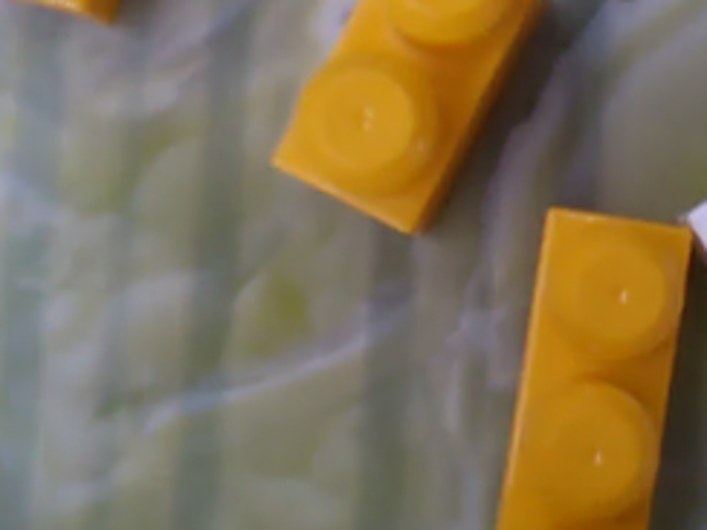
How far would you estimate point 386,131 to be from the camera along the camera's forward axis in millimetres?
236

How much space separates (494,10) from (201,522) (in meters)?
0.13

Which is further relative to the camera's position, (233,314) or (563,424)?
(233,314)

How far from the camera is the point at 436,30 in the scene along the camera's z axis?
23.8 cm

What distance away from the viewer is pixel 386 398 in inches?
11.58

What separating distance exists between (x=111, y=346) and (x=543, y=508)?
0.10 m

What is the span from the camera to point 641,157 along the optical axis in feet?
0.94

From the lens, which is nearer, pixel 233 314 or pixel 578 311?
pixel 578 311

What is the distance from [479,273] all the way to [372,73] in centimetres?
7.1

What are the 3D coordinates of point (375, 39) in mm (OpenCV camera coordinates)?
(4, -43, 251)

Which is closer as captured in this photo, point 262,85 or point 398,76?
point 398,76

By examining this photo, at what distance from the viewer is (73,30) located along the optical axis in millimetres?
302

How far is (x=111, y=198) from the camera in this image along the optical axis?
0.30 m

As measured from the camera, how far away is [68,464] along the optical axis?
30.2 centimetres

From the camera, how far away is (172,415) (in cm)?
30.0

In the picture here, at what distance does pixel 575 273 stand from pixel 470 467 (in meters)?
0.06

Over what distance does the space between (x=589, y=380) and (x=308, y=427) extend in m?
0.07

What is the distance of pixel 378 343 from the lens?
294 mm

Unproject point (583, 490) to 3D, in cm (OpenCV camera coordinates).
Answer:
(4.4, 4.4, 25.0)

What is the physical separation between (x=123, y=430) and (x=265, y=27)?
9.4 centimetres

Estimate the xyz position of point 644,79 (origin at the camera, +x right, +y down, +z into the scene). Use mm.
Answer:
(65, -42, 287)
